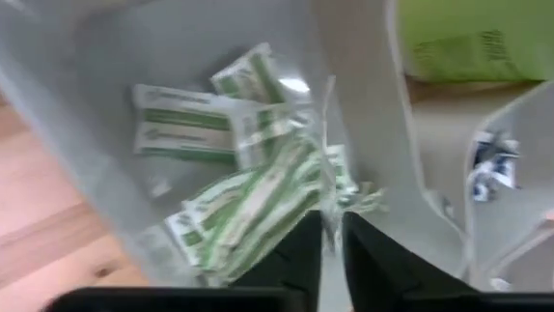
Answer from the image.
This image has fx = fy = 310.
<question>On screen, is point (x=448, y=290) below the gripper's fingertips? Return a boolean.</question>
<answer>True.</answer>
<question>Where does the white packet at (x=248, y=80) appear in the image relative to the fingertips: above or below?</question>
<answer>In the image, the white packet at (x=248, y=80) is above the fingertips.</answer>
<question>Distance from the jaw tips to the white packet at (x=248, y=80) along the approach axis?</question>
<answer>The along-axis distance from the fingertips to the white packet at (x=248, y=80) works out to 66 mm.</answer>
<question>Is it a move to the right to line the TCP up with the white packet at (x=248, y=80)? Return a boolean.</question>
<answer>false</answer>
